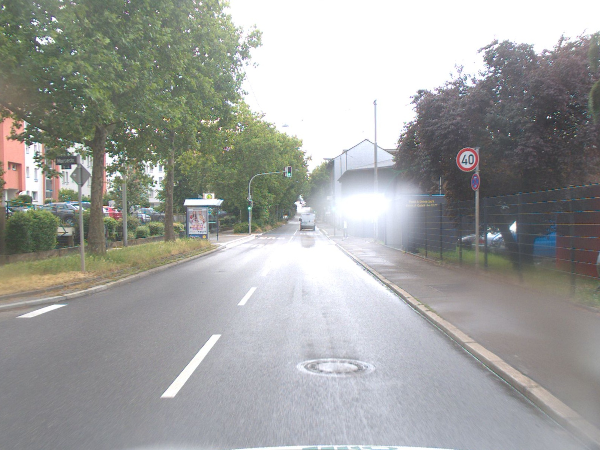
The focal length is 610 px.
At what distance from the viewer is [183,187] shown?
2829 inches

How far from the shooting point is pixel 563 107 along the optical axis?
1491 centimetres

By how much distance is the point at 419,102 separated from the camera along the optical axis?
17.2m

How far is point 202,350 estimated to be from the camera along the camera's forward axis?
736 centimetres

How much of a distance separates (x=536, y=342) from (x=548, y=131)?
9906 millimetres

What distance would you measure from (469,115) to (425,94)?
6.47 feet

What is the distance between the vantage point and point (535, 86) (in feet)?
50.4

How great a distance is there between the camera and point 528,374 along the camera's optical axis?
5.84 m

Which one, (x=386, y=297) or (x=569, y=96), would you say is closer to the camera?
(x=386, y=297)

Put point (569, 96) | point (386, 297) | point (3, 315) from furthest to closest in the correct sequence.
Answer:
point (569, 96), point (386, 297), point (3, 315)

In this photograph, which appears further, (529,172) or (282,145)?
(282,145)

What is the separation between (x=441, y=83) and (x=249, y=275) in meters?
7.75

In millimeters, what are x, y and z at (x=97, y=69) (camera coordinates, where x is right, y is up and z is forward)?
(-4896, 3592, 14771)

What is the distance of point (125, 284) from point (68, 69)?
4.93 metres

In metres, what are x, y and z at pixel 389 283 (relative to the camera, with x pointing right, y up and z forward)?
(2.21, -1.37, 14.84)

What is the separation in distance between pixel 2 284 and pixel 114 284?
2513mm

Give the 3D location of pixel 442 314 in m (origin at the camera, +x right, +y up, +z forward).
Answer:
(2.29, -1.37, 9.67)

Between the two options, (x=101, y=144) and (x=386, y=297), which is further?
(x=101, y=144)

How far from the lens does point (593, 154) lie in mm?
15470

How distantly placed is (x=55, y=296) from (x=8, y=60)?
5.33m

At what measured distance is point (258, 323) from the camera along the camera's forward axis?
366 inches

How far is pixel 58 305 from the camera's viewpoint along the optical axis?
11313 mm

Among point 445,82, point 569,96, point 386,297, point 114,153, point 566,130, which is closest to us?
point 386,297
